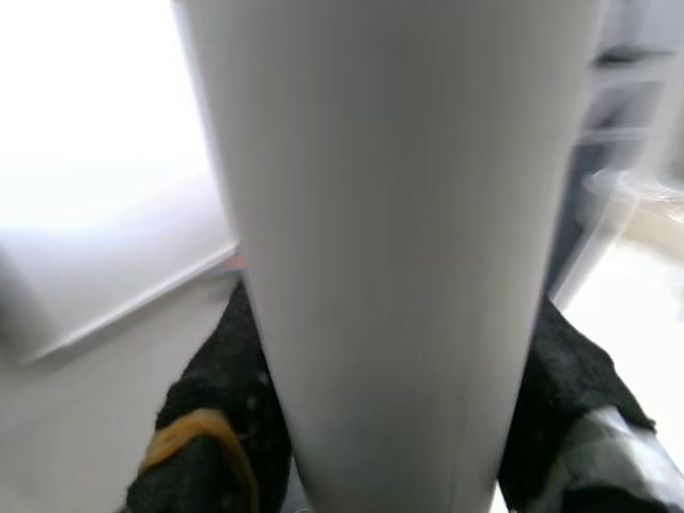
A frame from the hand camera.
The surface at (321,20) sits 4cm from the camera.
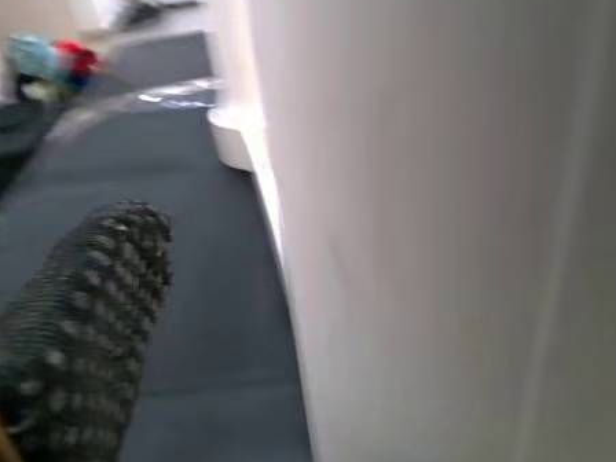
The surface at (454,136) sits 8cm from the camera.
